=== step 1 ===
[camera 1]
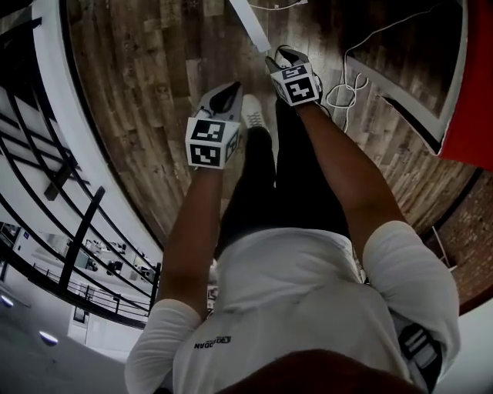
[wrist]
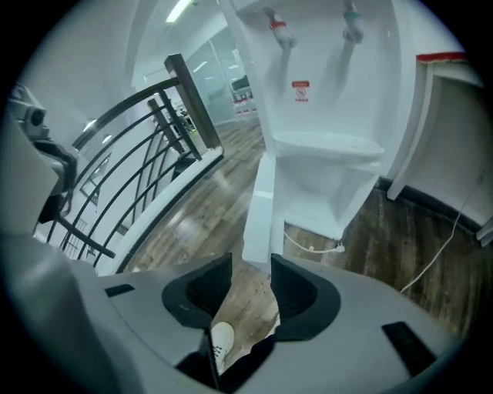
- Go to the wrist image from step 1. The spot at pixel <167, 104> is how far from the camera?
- About 76.6 cm.
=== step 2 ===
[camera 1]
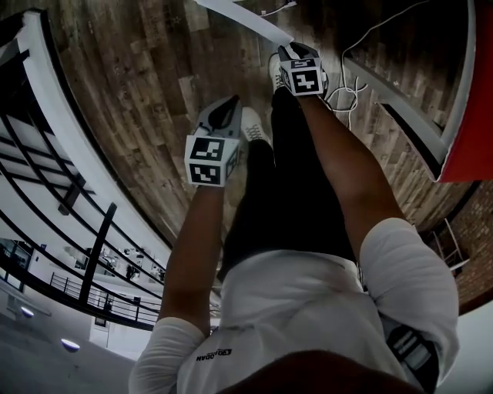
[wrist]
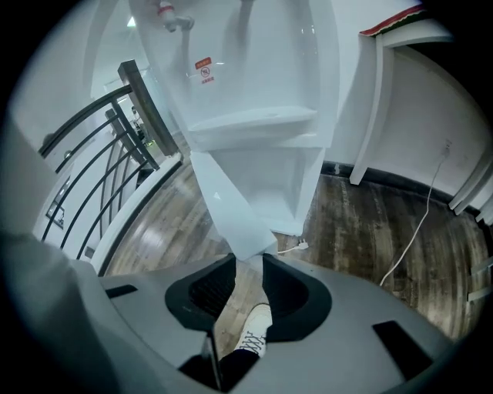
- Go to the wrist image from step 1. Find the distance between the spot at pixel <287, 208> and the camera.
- The spot at pixel <287, 208> sits about 55.1 cm away.
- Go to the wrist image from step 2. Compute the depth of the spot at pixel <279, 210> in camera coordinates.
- 47.5 cm, roughly.
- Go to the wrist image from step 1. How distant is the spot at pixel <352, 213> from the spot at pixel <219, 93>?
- About 383.2 cm, straight-line.
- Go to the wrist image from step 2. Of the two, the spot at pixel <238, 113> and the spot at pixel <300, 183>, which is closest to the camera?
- The spot at pixel <238, 113> is nearer the lens.
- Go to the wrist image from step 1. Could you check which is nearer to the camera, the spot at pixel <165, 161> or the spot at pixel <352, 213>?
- Looks like the spot at pixel <352, 213>.
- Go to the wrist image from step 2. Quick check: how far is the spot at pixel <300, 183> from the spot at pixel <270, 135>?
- I'd say 17.7 cm.
